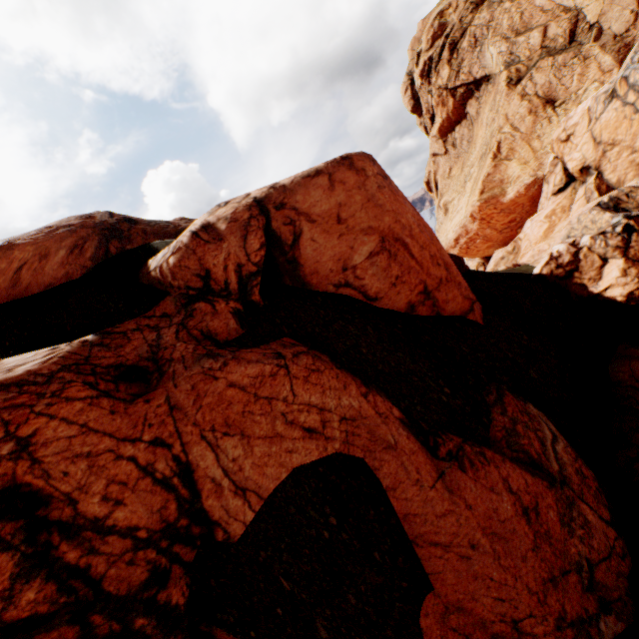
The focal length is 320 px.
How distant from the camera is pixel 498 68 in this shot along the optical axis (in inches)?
1046

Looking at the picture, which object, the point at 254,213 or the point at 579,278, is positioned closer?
the point at 254,213

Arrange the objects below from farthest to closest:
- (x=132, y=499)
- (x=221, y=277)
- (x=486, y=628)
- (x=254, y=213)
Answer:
(x=254, y=213), (x=221, y=277), (x=486, y=628), (x=132, y=499)

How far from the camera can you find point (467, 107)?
30.2 meters

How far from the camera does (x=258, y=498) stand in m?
4.28

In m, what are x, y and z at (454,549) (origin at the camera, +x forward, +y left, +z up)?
(4.29, -1.81, -3.09)

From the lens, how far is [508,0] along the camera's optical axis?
25531 mm

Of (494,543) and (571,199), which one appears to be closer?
(494,543)

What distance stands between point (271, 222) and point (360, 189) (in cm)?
216

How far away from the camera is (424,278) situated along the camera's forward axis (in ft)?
23.0

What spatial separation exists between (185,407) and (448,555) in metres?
4.11

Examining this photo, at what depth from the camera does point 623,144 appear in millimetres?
16047

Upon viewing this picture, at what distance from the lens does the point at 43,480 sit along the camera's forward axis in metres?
3.38

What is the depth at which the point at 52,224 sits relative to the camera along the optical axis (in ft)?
26.7

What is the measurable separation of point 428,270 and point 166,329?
18.0 ft

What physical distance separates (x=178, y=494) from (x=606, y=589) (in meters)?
6.08

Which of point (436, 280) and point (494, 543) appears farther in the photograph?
point (436, 280)

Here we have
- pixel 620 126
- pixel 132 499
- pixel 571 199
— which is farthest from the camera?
pixel 571 199

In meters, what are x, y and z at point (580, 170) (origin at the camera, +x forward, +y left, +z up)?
(18.06, -14.76, 8.44)

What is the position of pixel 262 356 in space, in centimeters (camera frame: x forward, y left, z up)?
(521, 94, -61)

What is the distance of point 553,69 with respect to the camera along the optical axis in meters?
23.0

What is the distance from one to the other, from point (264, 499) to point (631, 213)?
12338 mm

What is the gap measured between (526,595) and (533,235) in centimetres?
2167
